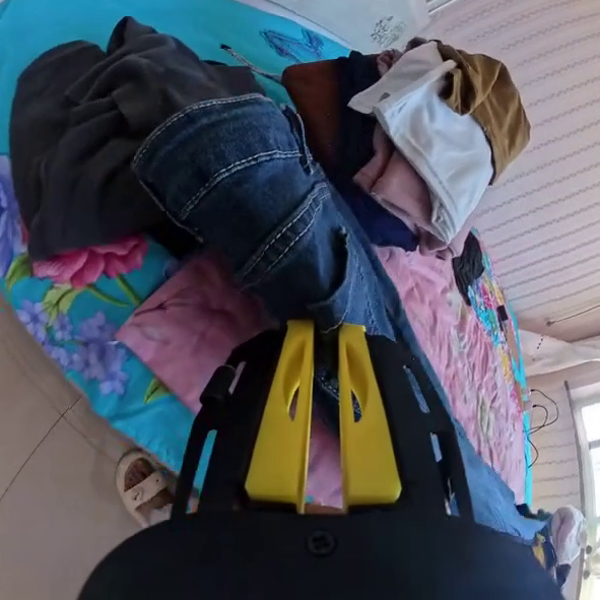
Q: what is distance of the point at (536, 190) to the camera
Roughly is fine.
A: 1633 millimeters
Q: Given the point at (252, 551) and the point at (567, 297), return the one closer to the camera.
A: The point at (252, 551)
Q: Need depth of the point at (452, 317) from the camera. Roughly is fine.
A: 815 millimeters
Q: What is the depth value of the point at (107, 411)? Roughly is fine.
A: 251 millimeters
